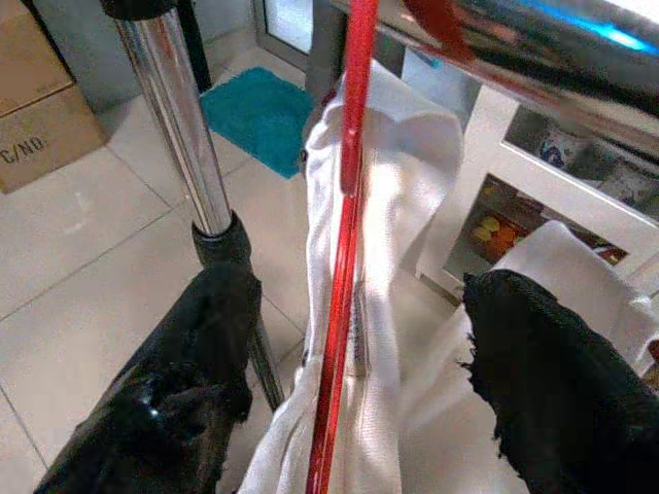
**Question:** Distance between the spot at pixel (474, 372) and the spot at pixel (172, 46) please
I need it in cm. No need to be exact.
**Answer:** 17 centimeters

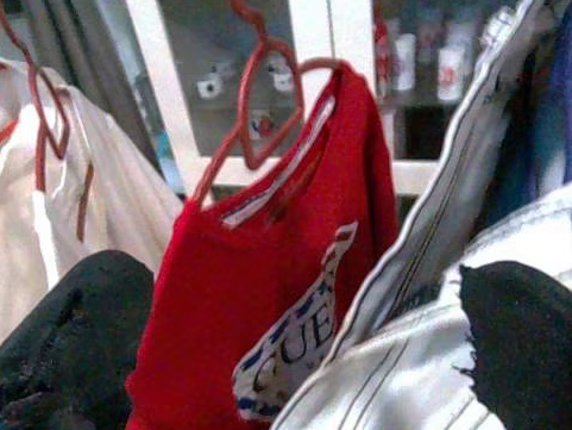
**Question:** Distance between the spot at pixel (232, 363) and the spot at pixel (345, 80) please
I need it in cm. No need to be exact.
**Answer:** 27 centimeters

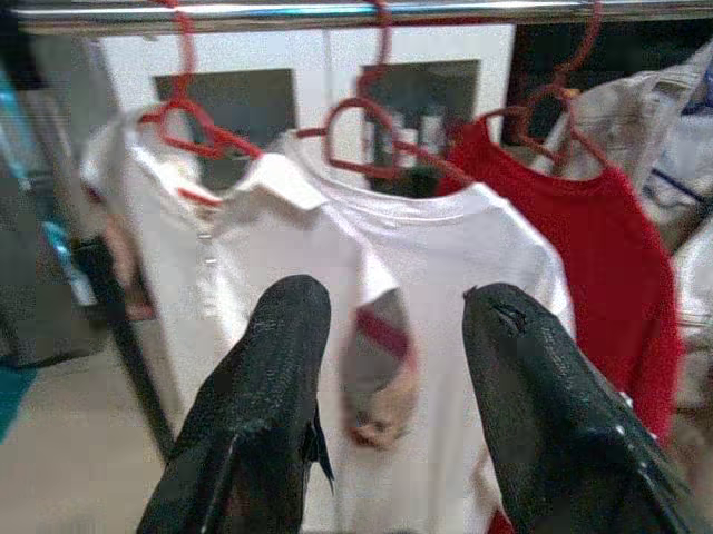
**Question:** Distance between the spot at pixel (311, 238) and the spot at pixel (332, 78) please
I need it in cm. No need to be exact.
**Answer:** 57 centimeters

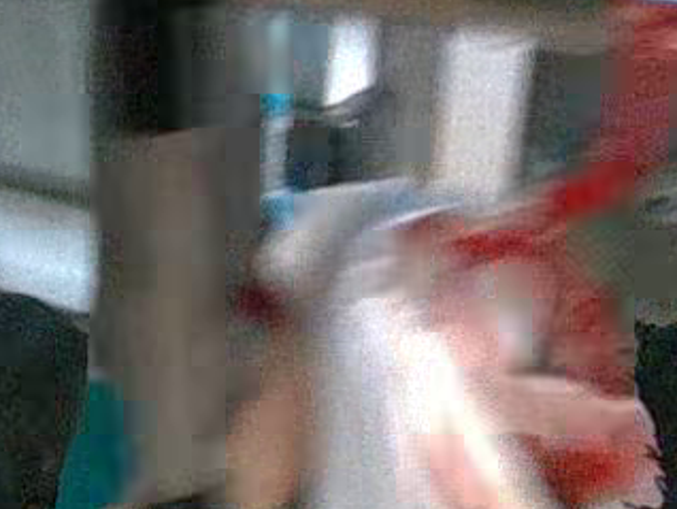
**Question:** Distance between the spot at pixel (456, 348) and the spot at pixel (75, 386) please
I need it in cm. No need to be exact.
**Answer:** 18 centimeters

